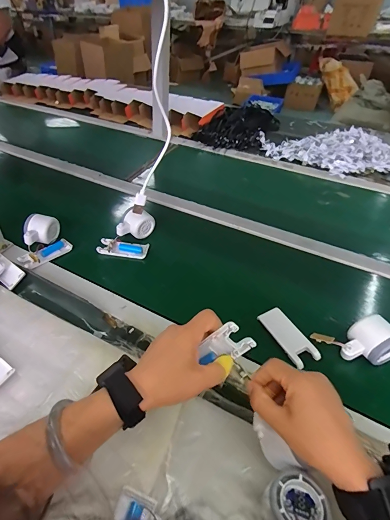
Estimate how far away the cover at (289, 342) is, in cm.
50.0
